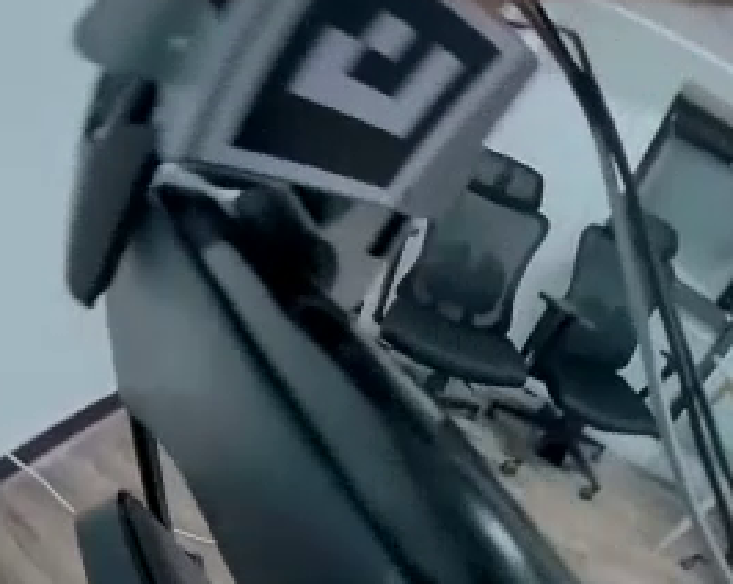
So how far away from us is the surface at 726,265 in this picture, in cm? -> 189.3 cm
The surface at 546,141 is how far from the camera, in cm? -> 187.6 cm
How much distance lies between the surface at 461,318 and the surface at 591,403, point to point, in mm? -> 643 mm
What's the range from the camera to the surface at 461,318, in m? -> 1.732 m
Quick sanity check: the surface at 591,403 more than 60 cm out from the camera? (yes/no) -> yes
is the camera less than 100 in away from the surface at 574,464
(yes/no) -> yes
